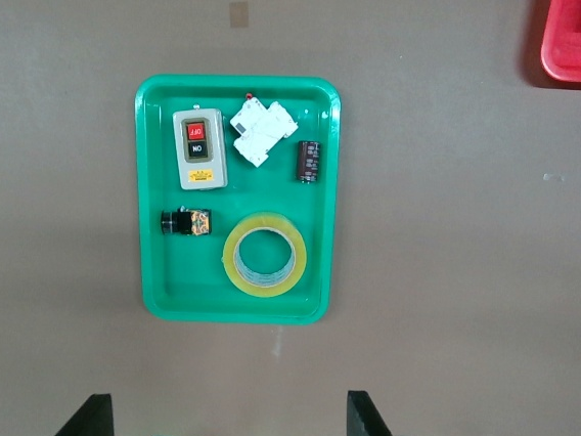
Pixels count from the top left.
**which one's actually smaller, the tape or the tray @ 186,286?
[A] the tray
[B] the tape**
B

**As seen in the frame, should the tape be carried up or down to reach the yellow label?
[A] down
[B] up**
B

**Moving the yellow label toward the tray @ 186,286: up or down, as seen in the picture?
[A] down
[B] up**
A

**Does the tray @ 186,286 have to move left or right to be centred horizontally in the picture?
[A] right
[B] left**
A

